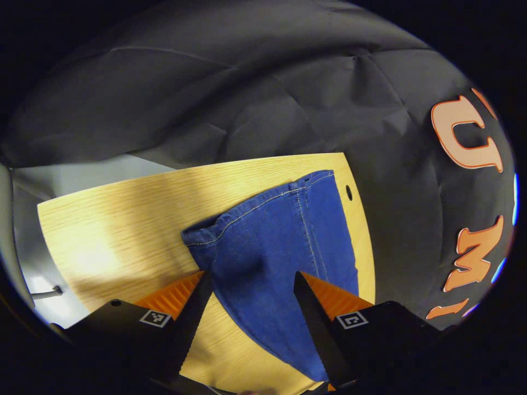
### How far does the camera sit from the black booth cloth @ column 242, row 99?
56.2 cm

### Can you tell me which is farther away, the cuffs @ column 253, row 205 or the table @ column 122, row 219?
the cuffs

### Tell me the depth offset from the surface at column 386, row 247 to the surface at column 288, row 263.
-37.6 cm

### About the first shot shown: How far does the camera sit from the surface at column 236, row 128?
68.1 cm

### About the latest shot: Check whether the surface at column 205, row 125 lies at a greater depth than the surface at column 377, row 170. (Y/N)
Y

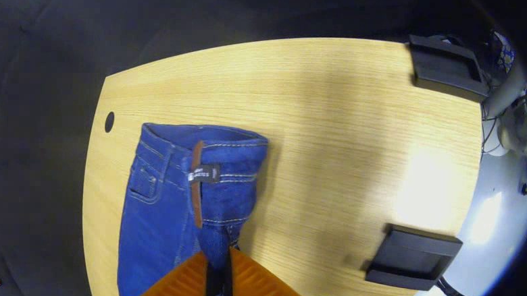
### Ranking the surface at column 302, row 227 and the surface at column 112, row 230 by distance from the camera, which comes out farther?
the surface at column 112, row 230

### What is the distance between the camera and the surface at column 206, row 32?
57.6 cm

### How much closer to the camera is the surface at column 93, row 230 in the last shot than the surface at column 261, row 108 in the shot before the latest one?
19.5 cm

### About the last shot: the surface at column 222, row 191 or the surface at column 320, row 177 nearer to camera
the surface at column 222, row 191

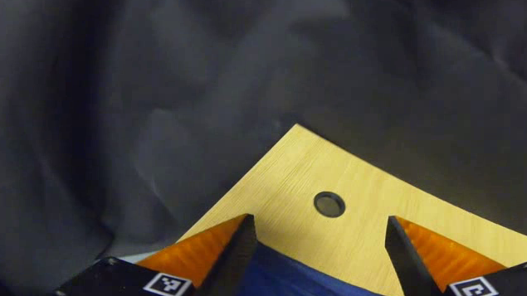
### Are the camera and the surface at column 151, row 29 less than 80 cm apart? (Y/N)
Y

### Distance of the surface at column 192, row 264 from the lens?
10.9 cm

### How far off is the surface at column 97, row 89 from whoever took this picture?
45.5 cm

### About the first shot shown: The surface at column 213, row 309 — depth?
13.8 cm

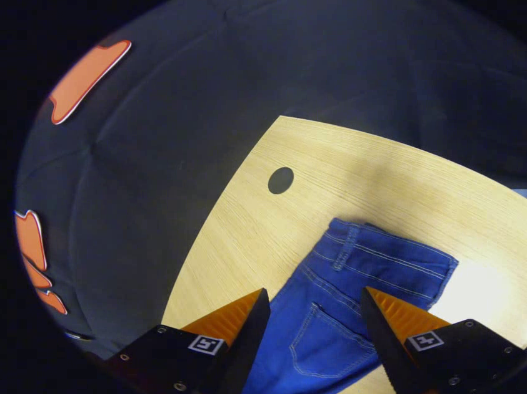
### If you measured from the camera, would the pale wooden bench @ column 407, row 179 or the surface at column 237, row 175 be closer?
the pale wooden bench @ column 407, row 179

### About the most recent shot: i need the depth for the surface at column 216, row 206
46.7 cm

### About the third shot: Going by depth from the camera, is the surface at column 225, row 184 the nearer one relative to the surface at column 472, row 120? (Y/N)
N

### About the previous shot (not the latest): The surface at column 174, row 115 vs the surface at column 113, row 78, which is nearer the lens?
the surface at column 113, row 78

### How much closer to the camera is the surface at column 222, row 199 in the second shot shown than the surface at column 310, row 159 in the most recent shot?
18.0 cm

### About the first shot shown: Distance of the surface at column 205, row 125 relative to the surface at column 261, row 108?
26.1 cm

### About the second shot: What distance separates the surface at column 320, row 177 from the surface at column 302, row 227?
5.4 cm

